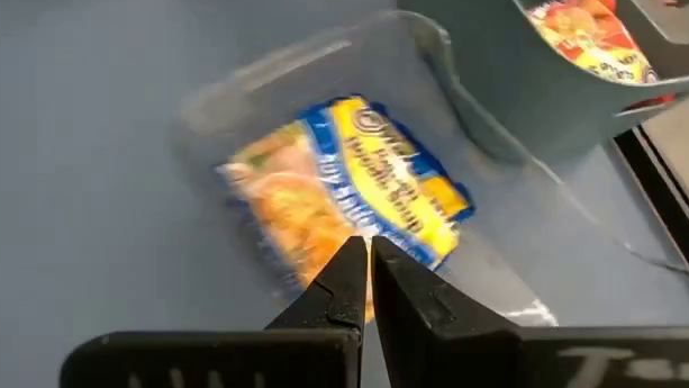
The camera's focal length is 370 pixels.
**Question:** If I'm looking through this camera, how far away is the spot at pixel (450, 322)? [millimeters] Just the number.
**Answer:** 61

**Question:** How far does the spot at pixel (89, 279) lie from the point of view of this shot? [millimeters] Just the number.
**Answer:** 226

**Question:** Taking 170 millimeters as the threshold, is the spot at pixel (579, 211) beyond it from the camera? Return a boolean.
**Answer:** True

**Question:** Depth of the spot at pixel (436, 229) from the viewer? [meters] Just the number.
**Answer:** 0.212

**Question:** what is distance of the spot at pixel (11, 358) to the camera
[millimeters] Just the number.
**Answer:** 203

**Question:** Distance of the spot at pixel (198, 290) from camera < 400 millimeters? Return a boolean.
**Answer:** True

